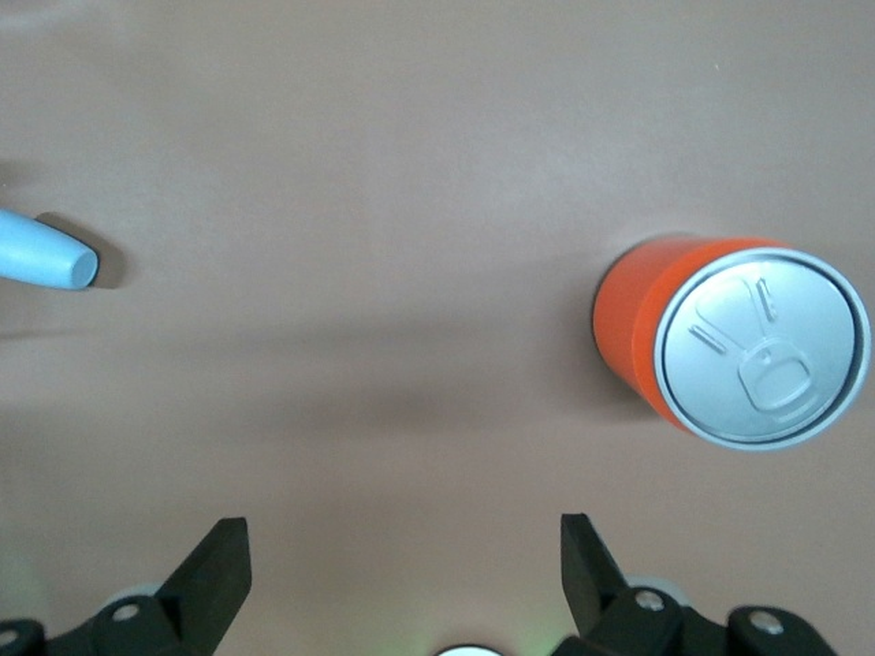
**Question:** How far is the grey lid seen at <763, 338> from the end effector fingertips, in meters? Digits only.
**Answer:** 0.371

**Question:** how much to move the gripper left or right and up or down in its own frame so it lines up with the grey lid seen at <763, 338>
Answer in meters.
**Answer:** 0.269 to the right, then 0.024 up

